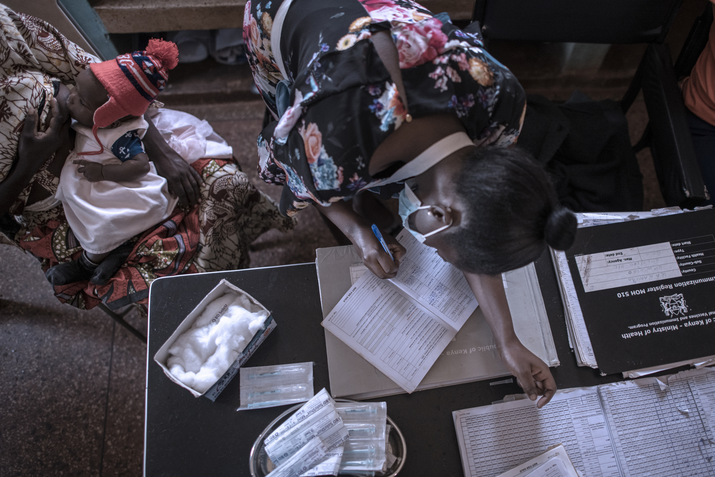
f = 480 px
1. So how far away from us is the cardboard box of cotton wool @ (215, 340) in this picture?
849 millimeters.
2. How far does the point at (481, 384) lie from the point of view of this shot?
894 millimeters.
3. How much distance separates the camera from the immunization register book @ (417, 322)?
913 millimeters.
4. Does the camera see the printed form @ (404, 314) at a greater distance than the syringe in packet @ (307, 429)? Answer yes or no.
Yes.
5. Is the camera closer to the point at (346, 377) than to the point at (61, 192)? Answer yes or no.
Yes.
6. What's the range from the camera to the point at (457, 395)?
885 millimeters.
